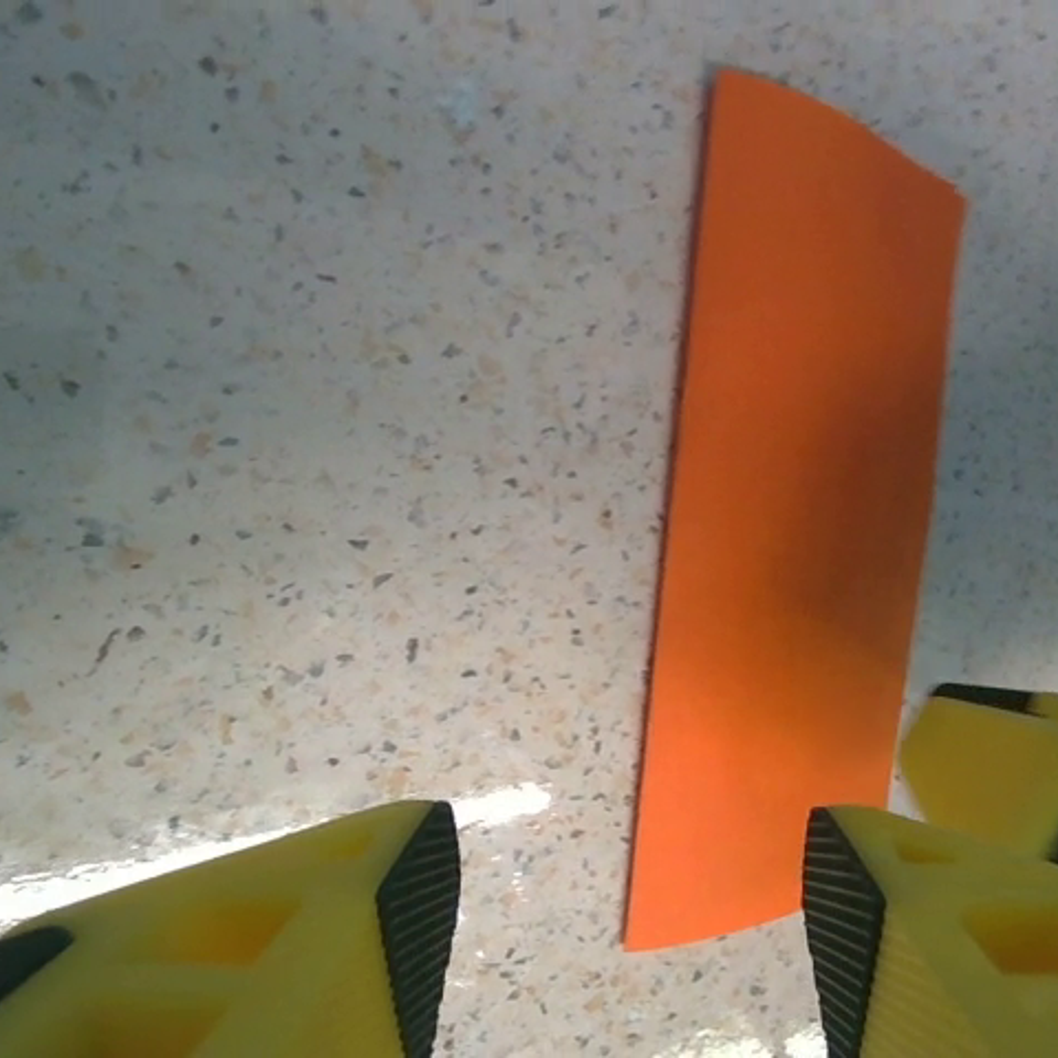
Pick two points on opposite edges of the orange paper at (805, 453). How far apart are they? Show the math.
True size ≈ 20.0 cm
Opposite edges: (756, 922), (841, 115)
Size in pixels = √((841 − 756)² + (922 − 115)²) = 811 px
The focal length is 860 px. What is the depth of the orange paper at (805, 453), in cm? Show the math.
Depth = focal length × true size / size in pixels = 860 × 20.0 / 811 = 21.2 cm
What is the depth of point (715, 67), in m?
0.180
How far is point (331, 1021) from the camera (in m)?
0.057
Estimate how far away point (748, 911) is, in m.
0.215
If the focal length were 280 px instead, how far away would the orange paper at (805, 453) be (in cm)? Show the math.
Depth = focal length × true size / size in pixels = 280 × 20.0 / 811 = 6.9 cm
